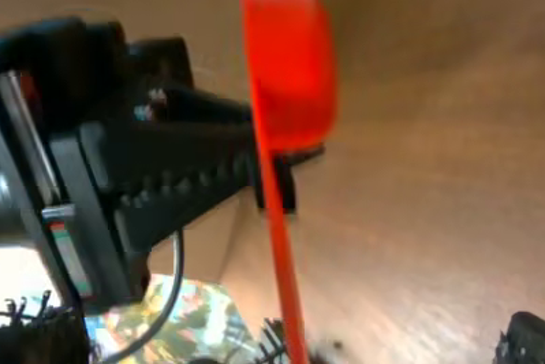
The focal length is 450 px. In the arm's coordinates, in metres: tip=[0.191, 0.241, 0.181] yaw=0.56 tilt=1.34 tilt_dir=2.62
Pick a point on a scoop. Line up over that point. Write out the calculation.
Scoop: at (287, 40)
Where the gripper would land: right of the picture
Error right in the picture ≈ 0.003 m
Error up in the picture ≈ 0.088 m
Picture right, in the arm's axes = (cos(yaw), sin(yaw)) = (cos(0.56), sin(0.56)) = (0.847, 0.531)
Picture up, in the arm's axes = (-sin(yaw), cos(yaw)) = (-0.531, 0.847)
Move = error right × picture right + error up × picture up = 0.003 × (0.847, 0.531) + 0.088 × (-0.531, 0.847) = (-0.044, 0.076) m
Goal = tip + move = (0.191, 0.241) + (-0.044, 0.076) = (0.147, 0.317) m
Length of the move = √((-0.044)² + 0.076²) = 0.088 m
Lined up to begin with (within 0.02 m)? 0.088 ≥ 0.02, so no
